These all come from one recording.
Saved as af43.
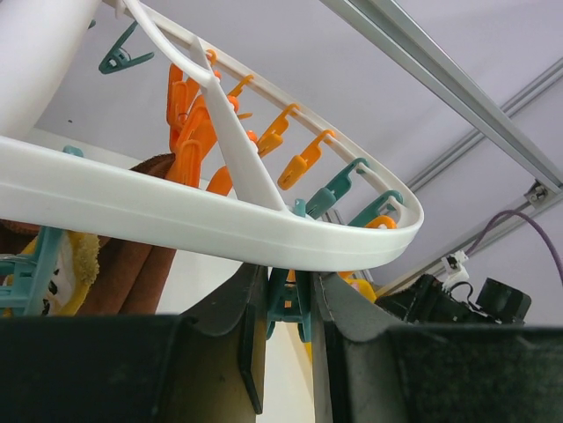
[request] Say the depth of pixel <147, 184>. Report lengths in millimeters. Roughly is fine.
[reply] Around 78 millimetres
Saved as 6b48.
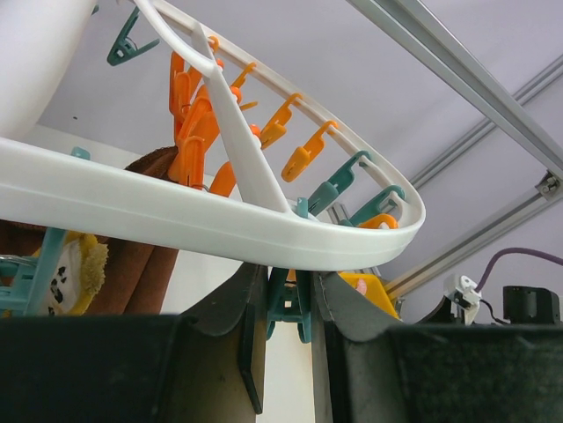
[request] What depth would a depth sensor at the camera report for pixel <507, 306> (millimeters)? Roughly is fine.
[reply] Around 532 millimetres
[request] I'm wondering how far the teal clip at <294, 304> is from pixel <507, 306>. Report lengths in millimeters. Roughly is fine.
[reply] Around 541 millimetres
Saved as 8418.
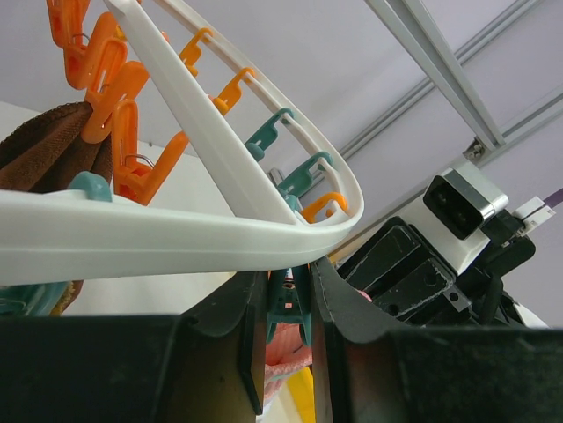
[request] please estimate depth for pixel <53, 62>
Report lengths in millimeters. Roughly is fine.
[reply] Around 518 millimetres
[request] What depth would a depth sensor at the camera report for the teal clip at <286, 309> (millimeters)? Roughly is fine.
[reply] Around 133 millimetres
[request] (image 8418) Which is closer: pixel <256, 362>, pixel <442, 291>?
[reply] Pixel <256, 362>
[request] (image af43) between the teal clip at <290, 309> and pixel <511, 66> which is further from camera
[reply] Pixel <511, 66>
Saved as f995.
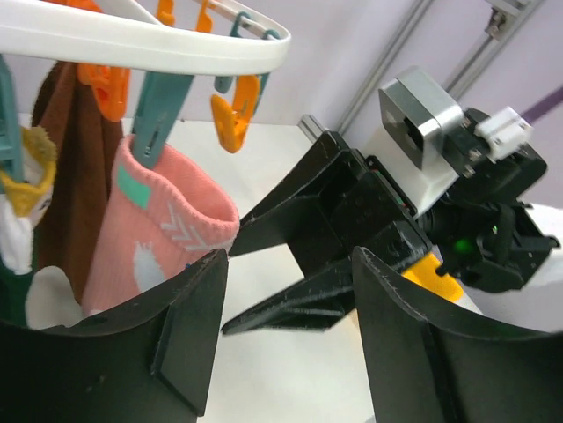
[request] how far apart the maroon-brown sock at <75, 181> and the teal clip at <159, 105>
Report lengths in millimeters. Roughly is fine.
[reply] Around 198 millimetres
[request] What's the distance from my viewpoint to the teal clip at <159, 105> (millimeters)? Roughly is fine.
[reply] Around 157 millimetres
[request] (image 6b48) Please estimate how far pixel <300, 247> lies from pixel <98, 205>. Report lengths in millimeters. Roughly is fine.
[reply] Around 55 millimetres
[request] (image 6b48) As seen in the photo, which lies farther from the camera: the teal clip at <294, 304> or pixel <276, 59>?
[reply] Pixel <276, 59>
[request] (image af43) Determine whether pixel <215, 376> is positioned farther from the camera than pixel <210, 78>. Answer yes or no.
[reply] No
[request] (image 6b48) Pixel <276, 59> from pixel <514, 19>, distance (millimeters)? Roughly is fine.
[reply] Around 516 millimetres
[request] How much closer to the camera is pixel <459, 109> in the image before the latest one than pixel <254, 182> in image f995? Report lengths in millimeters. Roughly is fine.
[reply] 317 millimetres
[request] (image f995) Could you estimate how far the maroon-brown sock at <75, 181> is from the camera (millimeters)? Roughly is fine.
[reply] Around 304 millimetres
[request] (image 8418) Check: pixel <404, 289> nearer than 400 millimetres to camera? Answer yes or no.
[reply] Yes
